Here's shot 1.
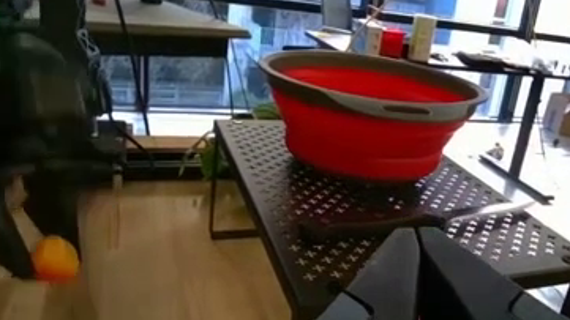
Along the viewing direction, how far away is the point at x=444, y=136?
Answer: 389 mm
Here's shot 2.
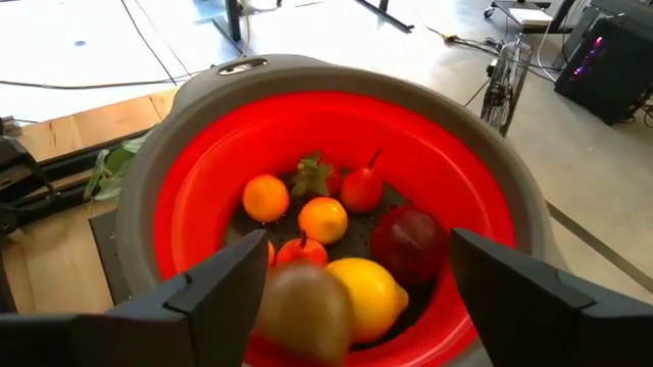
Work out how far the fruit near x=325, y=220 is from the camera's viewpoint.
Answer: 208 mm
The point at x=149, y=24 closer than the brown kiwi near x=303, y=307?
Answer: no
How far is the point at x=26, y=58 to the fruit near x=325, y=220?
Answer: 2743 mm
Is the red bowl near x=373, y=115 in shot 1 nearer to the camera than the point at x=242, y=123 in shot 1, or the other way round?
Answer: the red bowl near x=373, y=115 in shot 1
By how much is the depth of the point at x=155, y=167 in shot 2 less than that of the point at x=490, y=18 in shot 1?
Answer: 3656 mm
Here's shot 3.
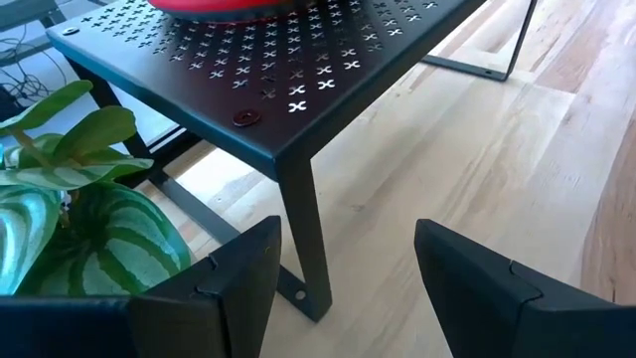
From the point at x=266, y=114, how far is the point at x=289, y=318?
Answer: 139 mm
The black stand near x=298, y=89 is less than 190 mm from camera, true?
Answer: yes
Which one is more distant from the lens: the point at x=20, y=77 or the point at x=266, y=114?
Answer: the point at x=20, y=77
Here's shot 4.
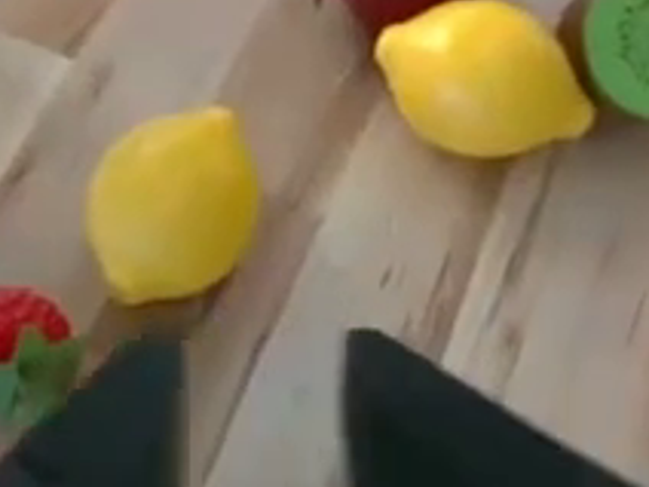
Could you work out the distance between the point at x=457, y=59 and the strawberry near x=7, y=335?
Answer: 142 mm
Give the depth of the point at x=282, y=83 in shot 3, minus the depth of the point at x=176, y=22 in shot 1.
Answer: -1008 mm
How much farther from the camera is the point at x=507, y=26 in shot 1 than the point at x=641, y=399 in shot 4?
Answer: 3582 mm
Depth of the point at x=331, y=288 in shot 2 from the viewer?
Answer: 150 mm
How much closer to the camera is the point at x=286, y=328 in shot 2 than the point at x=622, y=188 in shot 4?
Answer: 174 mm
